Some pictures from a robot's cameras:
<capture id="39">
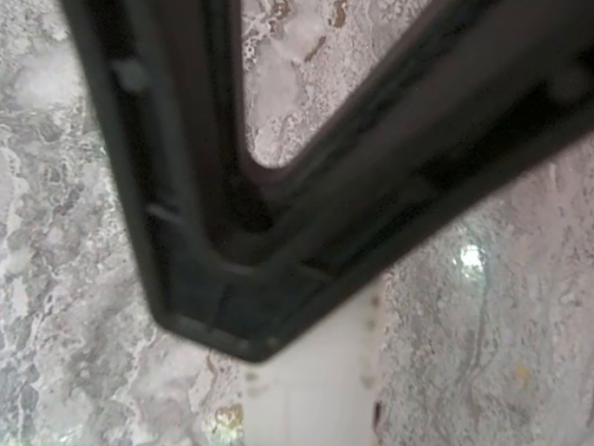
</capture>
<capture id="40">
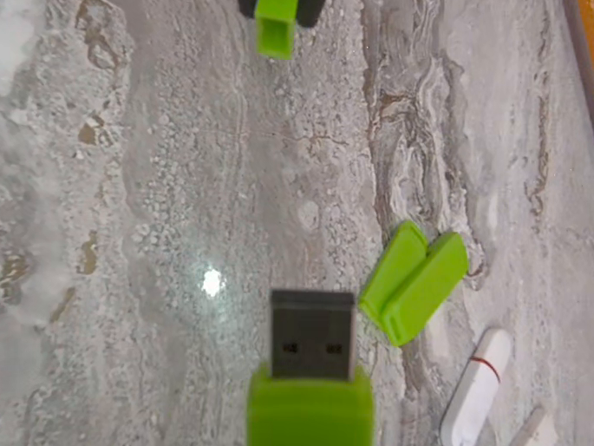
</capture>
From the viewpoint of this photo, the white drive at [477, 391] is 0.267 m away.
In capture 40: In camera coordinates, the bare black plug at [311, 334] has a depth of 0.088 m.
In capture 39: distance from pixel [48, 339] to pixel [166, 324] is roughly 0.127 m
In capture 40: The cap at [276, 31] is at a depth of 0.126 m.
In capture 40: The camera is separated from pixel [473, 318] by 0.279 m.
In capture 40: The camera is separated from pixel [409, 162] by 0.255 m.
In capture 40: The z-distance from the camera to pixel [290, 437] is 0.088 m.
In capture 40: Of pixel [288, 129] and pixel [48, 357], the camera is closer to pixel [48, 357].
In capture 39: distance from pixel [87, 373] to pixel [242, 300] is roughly 0.135 m
